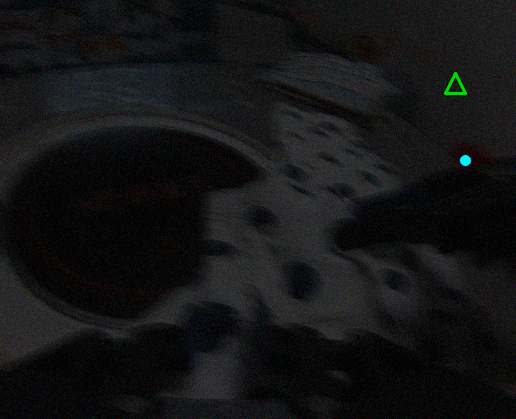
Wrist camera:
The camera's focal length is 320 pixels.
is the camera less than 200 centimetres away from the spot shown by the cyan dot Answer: Yes.
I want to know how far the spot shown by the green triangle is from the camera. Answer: 150.5 centimetres.
